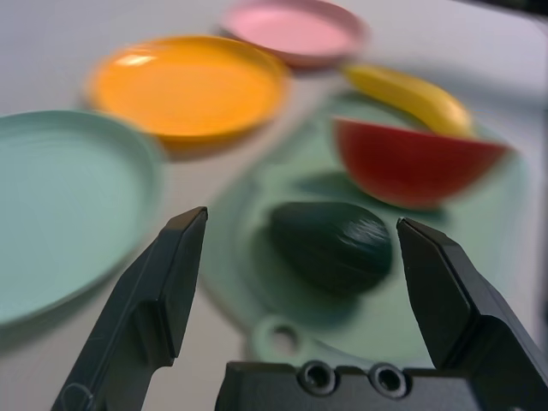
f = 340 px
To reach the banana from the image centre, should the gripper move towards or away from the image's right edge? Towards
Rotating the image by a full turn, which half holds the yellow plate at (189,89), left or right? Left
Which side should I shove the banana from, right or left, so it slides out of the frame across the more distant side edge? Right
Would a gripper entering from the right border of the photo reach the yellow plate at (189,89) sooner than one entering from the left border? No
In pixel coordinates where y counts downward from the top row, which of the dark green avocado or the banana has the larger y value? The dark green avocado
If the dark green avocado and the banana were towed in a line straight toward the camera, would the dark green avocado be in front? Yes
